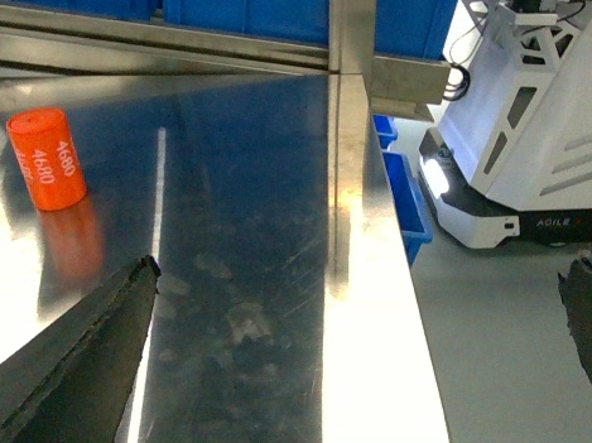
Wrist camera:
<question>Check the length of the capacitor.
A: 9 centimeters
B: 18 centimeters
C: 36 centimeters
D: 71 centimeters</question>
<answer>A</answer>
